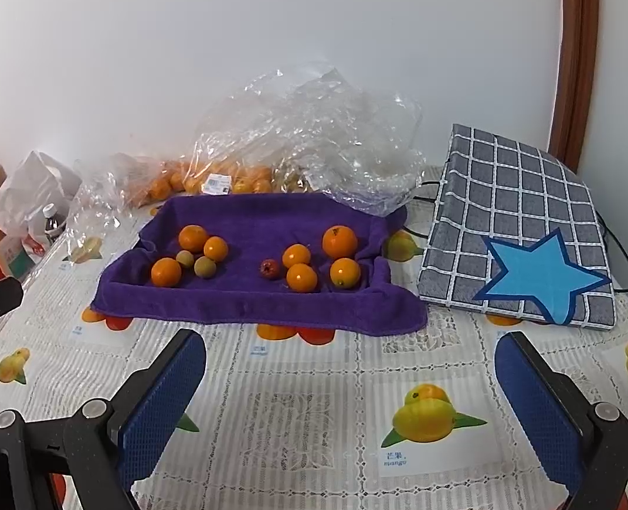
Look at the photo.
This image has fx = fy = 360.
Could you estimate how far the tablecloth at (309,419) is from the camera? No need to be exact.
Around 29 centimeters.
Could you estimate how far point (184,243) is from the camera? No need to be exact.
Around 47 centimeters.
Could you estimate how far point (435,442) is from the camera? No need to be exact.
Around 25 centimeters.
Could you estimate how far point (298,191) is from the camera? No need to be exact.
Around 56 centimeters.
